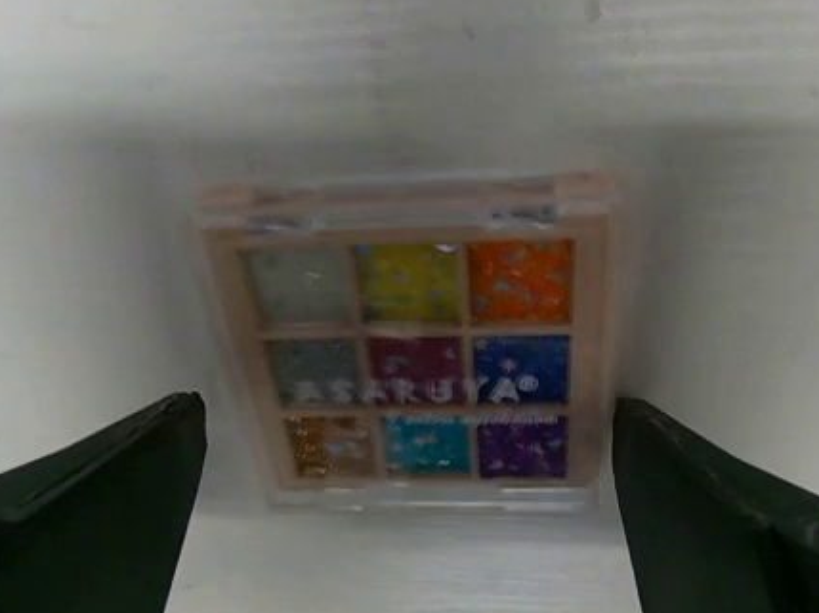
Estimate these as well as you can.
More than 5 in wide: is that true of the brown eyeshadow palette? no
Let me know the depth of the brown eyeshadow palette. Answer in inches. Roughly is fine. approx. 5 in
